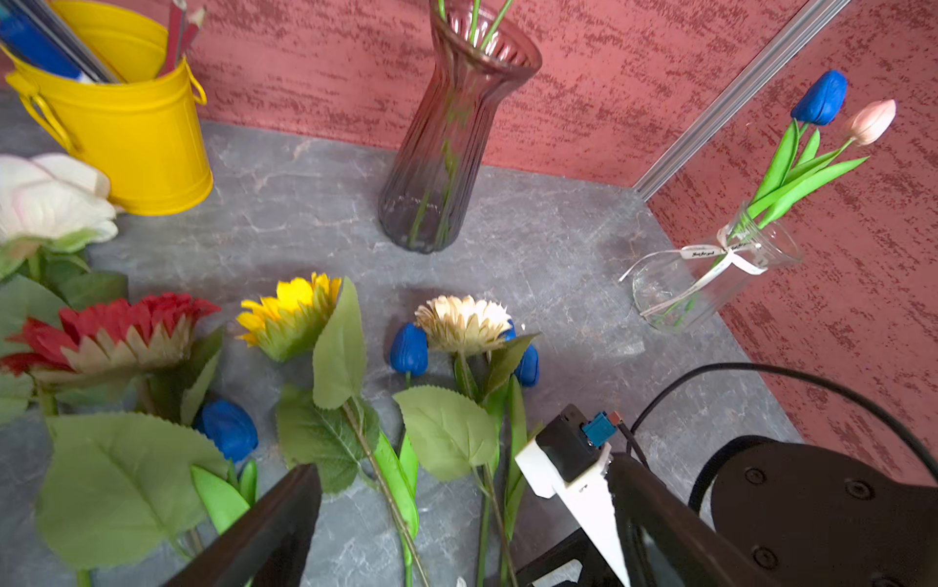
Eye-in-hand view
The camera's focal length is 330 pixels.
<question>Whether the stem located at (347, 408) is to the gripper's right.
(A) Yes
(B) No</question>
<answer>B</answer>
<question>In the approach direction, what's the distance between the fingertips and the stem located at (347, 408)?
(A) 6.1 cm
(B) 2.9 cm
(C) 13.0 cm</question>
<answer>C</answer>
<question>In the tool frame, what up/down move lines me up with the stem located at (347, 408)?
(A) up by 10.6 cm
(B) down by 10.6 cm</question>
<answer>B</answer>
